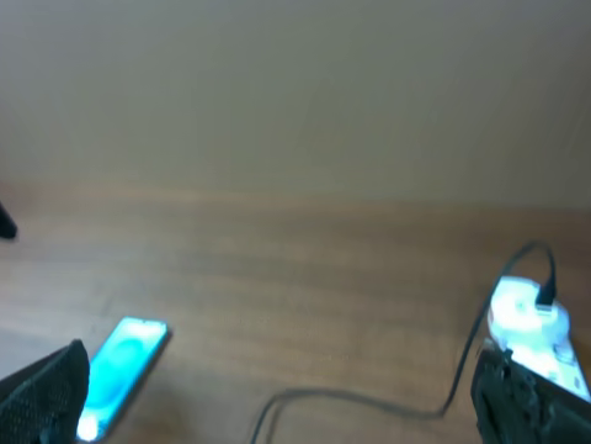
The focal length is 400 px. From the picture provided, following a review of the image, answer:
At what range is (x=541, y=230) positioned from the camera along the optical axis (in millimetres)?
623

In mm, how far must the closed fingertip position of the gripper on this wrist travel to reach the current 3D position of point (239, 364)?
386

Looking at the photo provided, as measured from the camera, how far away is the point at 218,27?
2.026 ft

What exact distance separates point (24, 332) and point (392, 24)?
0.655 m

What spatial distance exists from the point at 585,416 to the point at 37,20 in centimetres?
87.6

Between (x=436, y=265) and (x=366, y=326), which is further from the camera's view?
(x=436, y=265)

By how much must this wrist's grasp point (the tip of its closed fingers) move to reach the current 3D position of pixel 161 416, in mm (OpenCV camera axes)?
(-134, 166, 311)

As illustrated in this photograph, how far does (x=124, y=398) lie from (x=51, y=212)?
51.0 centimetres

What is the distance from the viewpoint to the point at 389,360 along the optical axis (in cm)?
44.6

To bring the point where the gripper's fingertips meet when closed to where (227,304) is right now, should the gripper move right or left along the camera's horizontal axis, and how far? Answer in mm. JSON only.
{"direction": "left", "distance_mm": 88}

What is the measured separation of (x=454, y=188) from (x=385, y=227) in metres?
0.142

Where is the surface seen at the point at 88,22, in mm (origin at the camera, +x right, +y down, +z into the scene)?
(-351, -337, 658)

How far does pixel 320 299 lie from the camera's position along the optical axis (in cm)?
53.2

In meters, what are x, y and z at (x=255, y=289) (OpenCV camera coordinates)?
(-0.056, 0.094, 0.556)

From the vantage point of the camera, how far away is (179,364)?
0.458 meters

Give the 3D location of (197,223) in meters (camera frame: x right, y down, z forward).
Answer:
(-0.173, 0.003, 0.701)

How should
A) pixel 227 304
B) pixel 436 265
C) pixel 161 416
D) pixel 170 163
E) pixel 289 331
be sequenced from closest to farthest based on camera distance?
pixel 161 416 → pixel 289 331 → pixel 227 304 → pixel 436 265 → pixel 170 163

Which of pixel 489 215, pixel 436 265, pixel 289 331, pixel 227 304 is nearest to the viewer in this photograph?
pixel 289 331

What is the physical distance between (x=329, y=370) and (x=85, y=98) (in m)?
0.664

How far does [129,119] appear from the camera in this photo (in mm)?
748

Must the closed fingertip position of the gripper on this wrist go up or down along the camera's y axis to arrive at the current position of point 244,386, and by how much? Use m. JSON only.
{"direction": "down", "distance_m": 0.143}

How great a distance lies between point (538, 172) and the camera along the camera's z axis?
63.7 cm

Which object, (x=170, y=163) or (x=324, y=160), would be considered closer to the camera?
(x=324, y=160)

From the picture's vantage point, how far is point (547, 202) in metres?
0.663

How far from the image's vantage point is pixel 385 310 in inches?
20.03

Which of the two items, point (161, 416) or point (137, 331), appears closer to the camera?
point (161, 416)

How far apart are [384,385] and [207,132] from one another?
52.1 cm
